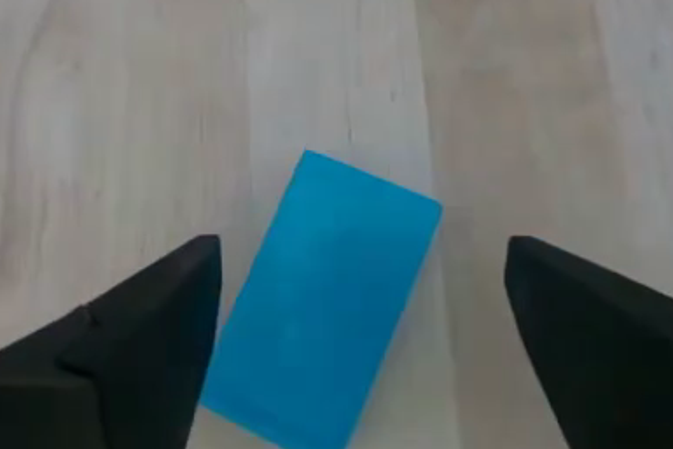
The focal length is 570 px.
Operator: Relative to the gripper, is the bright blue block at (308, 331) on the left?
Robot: yep
